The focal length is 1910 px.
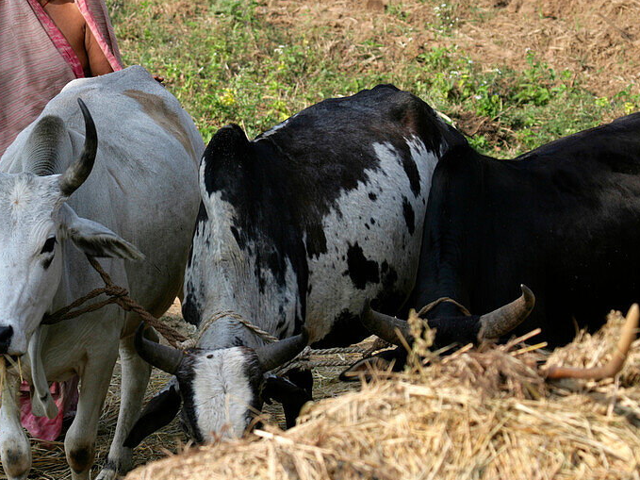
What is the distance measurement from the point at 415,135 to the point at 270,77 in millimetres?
7780

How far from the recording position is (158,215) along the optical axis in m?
8.91

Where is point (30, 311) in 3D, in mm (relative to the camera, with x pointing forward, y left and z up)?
(6631, 1007, -250)

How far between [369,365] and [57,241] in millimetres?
1791

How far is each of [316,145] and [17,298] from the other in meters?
2.79

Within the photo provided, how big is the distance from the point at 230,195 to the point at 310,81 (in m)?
9.81

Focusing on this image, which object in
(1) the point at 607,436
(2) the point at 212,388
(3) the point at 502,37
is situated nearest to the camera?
(1) the point at 607,436

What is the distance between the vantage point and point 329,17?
63.8 feet

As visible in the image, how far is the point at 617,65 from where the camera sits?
726 inches

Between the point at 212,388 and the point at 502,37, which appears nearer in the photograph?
the point at 212,388

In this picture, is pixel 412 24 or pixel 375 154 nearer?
pixel 375 154

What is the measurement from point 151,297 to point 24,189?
2.25 m

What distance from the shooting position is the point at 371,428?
472cm

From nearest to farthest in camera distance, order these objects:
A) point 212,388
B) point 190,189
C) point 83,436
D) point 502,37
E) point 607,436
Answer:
1. point 607,436
2. point 212,388
3. point 83,436
4. point 190,189
5. point 502,37

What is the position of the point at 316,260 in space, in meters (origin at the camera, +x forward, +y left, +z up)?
(8.23, 0.02, -0.09)

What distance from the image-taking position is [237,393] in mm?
6295

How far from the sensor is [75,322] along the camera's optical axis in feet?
25.4

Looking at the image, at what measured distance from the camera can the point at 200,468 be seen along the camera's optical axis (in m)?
4.67

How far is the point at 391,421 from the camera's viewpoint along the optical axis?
472 cm

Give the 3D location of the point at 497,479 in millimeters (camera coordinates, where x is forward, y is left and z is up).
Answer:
(4526, -417, -563)

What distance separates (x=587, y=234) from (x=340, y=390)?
8.31 feet

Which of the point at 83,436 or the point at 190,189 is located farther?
the point at 190,189

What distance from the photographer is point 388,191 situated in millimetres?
8932
